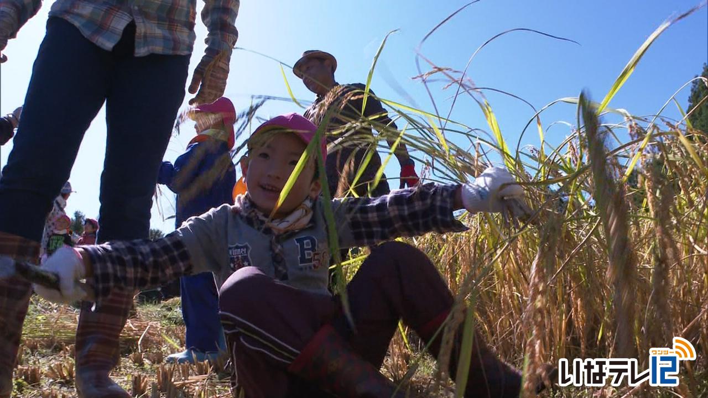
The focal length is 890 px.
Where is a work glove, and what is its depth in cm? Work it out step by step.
Pixel: (493, 193)
Edge pixels: (462, 193), (523, 193)
Size in the image = 523 − 462 = 61 px
Real size ≈ 12.4 cm
Depth = focal length × real size / size in the image = 890 × 12.4 / 61 = 180.9 cm
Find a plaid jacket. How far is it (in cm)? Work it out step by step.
Pixel: (252, 248)
Edge pixels: (93, 271), (450, 211)
Size in the image = √((450 − 93)² + (271 − 211)²) = 362 px
Real size ≈ 82.0 cm
Depth = focal length × real size / size in the image = 890 × 82.0 / 362 = 201.6 cm
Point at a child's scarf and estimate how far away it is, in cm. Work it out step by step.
Pixel: (276, 227)
Edge pixels: (247, 193), (287, 279)
Size in the image = √((287 − 247)² + (279 − 193)²) = 95 px
Real size ≈ 21.8 cm
Depth = focal length × real size / size in the image = 890 × 21.8 / 95 = 204.2 cm
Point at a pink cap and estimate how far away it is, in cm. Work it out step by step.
Pixel: (295, 127)
Edge pixels: (265, 121), (326, 141)
Size in the image = √((326 − 265)² + (141 − 121)²) = 64 px
Real size ≈ 14.7 cm
Depth = focal length × real size / size in the image = 890 × 14.7 / 64 = 204.4 cm
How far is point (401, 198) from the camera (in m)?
2.017
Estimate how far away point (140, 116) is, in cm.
210.0
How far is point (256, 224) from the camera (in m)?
2.054
